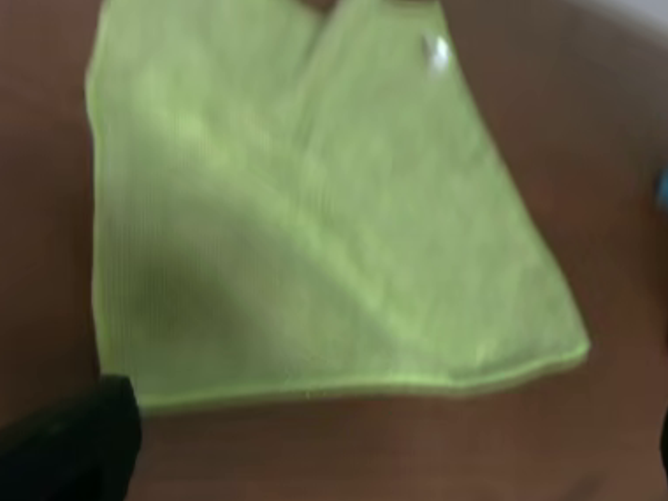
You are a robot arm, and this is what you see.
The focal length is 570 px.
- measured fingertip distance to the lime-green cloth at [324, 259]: 22 cm.
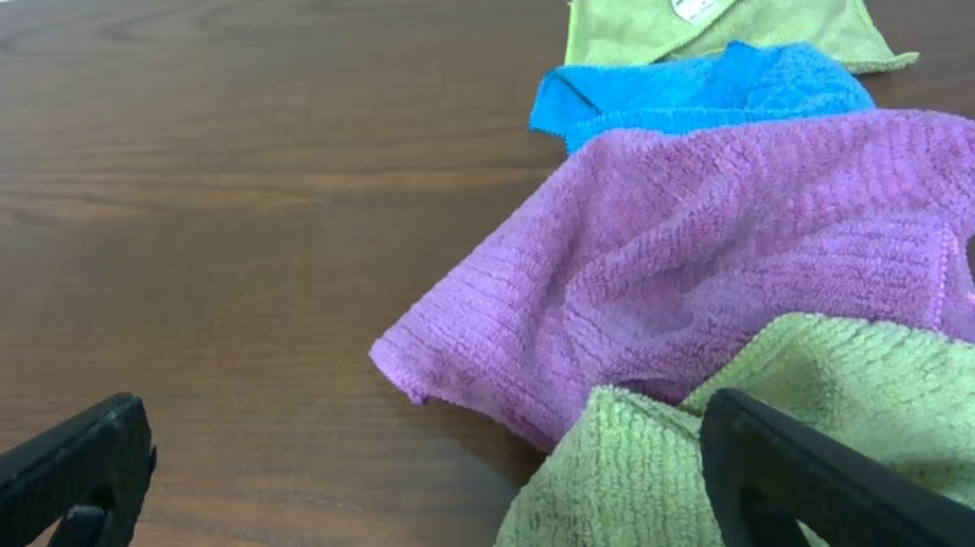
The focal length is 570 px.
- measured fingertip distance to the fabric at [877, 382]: 15 cm.
